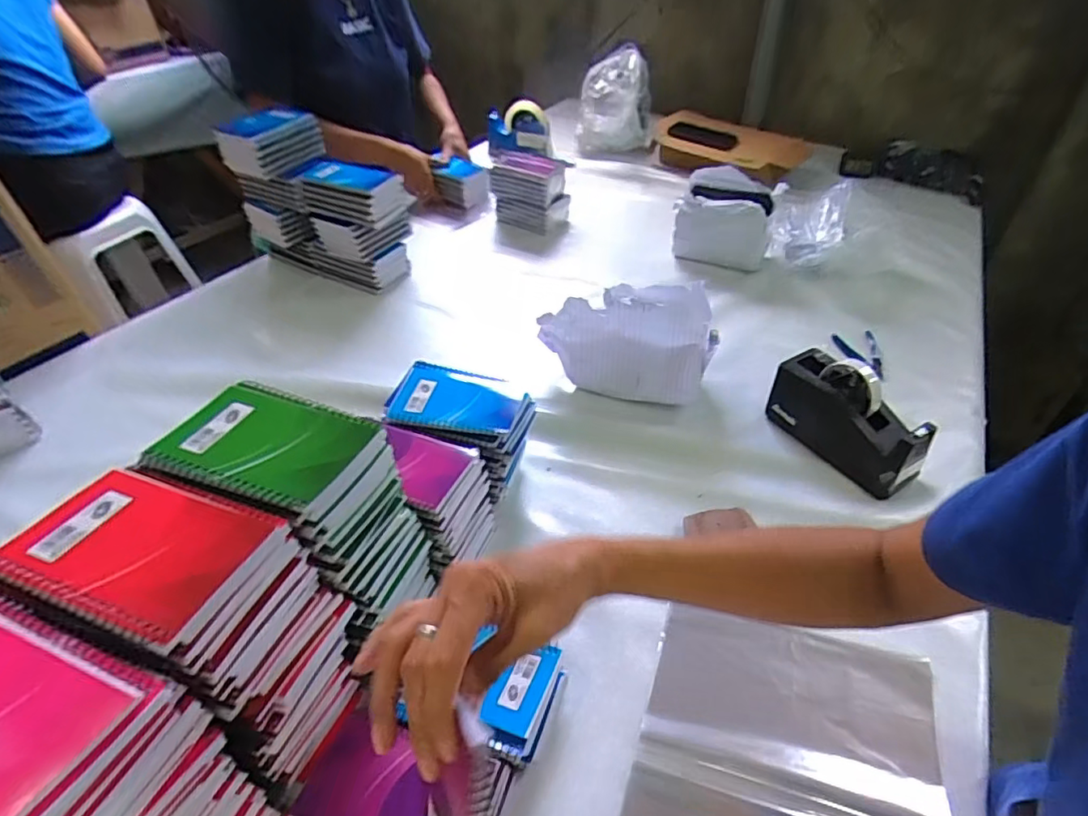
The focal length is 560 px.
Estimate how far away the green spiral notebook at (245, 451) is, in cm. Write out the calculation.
Endpoints: (139, 465), (383, 437)
Actual size ≈ 17.1 cm
Size in the image = √((383 − 139)² + (465 − 437)²) = 246 px
Depth = focal length × actual size ÷ size in the image = 560 × 17.1 ÷ 246 = 38.9 cm
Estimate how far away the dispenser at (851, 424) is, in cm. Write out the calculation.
Endpoints: (778, 364), (920, 469)
Actual size ≈ 22.8 cm
Size in the image = √((920 − 778)² + (469 − 364)²) = 177 px
Depth = focal length × actual size ÷ size in the image = 560 × 22.8 ÷ 177 = 72.1 cm
